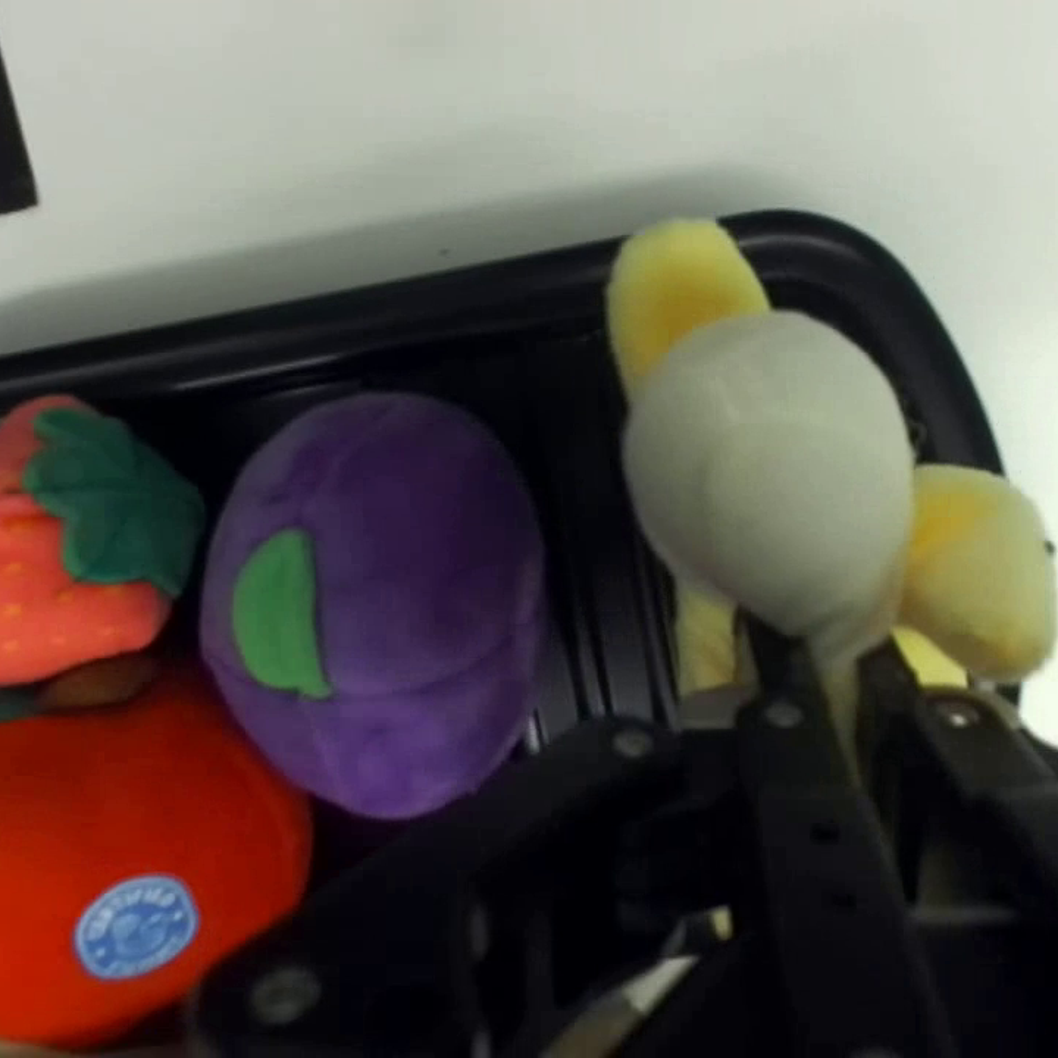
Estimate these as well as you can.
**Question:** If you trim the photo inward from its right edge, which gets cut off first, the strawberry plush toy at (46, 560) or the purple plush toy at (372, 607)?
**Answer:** the purple plush toy

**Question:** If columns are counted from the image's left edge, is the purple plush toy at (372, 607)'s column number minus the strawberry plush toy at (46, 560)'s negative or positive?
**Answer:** positive

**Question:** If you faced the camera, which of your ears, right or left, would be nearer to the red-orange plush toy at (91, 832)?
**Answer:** right

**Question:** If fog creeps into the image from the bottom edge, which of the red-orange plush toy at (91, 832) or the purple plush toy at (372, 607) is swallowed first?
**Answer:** the red-orange plush toy

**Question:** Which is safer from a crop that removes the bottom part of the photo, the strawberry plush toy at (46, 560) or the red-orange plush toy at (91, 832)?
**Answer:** the strawberry plush toy

